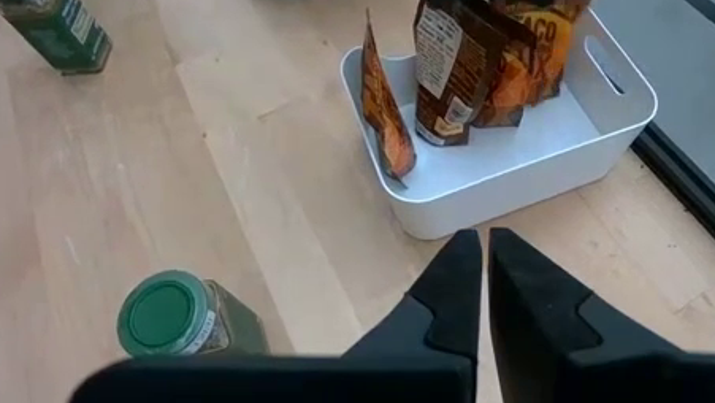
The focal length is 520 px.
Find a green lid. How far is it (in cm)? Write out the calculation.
Location: (164, 313)
Opposite edges: (119, 312), (208, 312)
Apparent size = 208 - 119 = 89 px
Physical size ≈ 4.4 cm
Depth = focal length * physical size / apparent size = 520 * 4.4 / 89 = 25.7 cm
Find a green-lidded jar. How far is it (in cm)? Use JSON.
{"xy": [40, 7], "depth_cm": 41.3}
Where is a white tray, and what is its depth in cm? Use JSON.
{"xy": [481, 191], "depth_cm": 34.0}
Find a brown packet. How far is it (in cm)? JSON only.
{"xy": [395, 149], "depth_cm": 35.6}
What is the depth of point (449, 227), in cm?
37.0
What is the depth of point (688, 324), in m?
0.348
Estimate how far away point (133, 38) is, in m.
0.503
